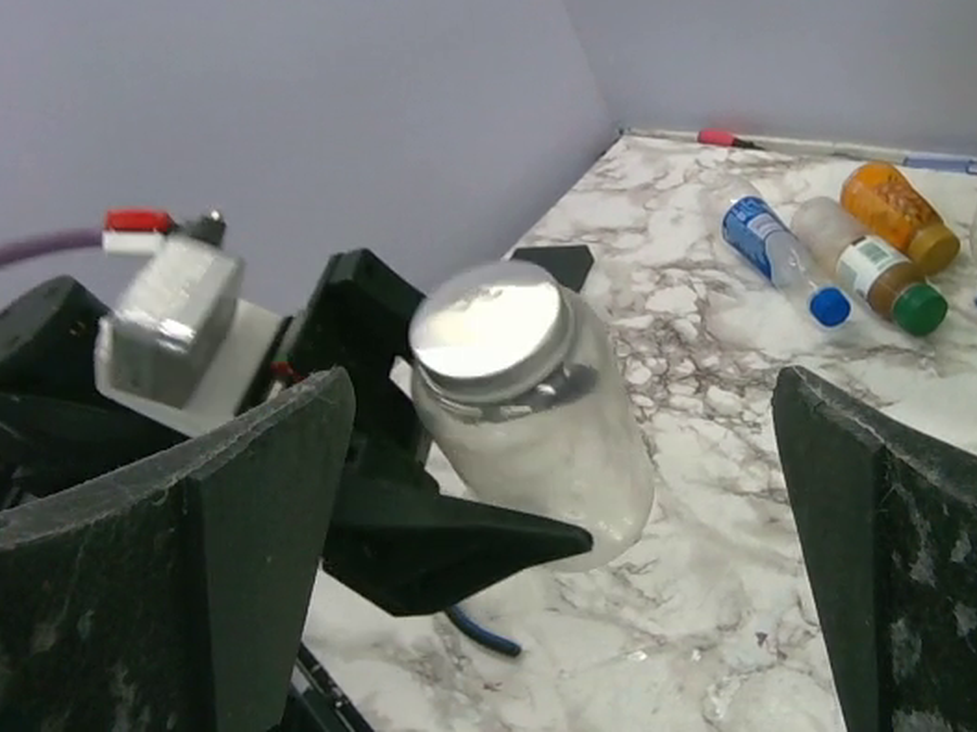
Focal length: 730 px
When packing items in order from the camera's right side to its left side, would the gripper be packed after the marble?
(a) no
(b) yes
b

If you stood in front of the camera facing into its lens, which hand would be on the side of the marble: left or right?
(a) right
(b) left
b

